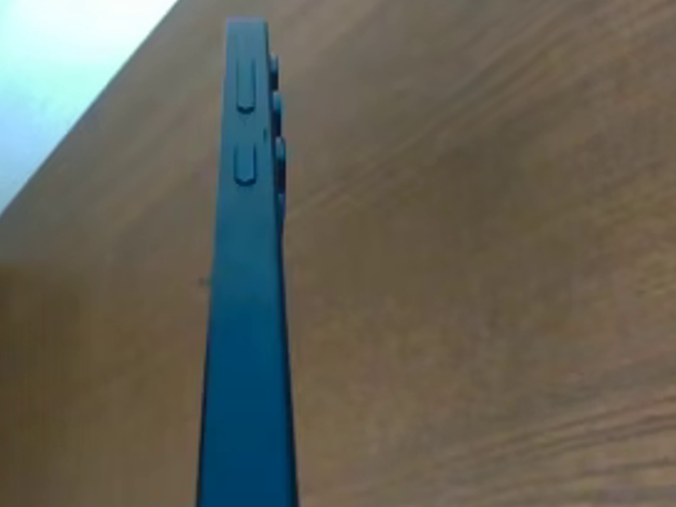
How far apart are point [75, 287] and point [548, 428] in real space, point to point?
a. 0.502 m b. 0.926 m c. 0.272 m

a

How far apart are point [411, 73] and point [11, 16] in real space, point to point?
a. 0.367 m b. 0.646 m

a

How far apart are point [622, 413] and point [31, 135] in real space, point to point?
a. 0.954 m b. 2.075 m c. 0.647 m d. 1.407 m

c

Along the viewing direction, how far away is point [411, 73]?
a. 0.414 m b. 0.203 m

a

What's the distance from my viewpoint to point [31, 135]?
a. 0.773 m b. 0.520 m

a

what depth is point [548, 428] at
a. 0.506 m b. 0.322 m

b

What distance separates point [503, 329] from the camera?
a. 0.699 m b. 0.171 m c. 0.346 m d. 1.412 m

c

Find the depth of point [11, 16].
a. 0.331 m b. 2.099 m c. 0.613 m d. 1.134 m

c

